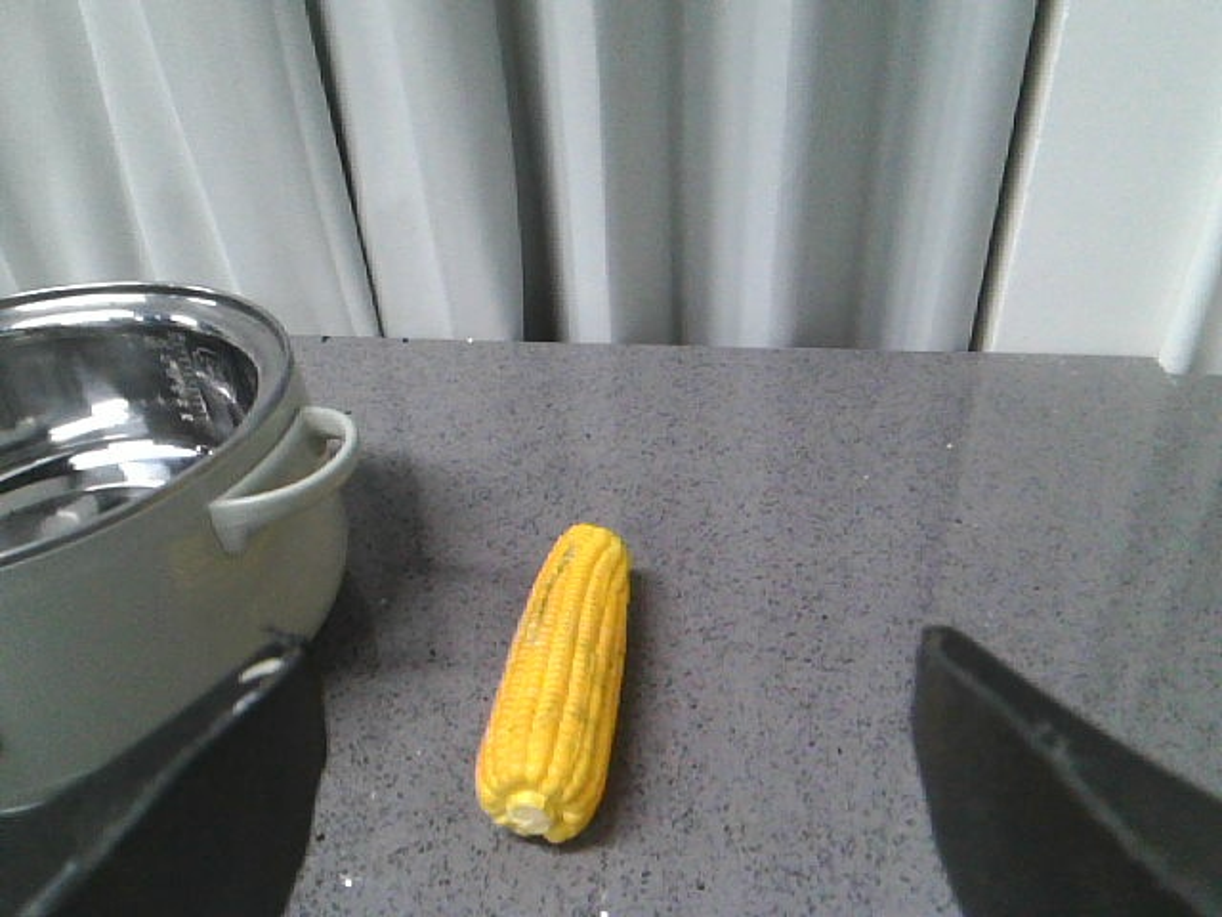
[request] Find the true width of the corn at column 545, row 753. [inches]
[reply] 1.9
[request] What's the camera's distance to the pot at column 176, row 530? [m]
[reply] 0.344
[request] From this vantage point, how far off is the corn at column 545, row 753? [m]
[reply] 0.345
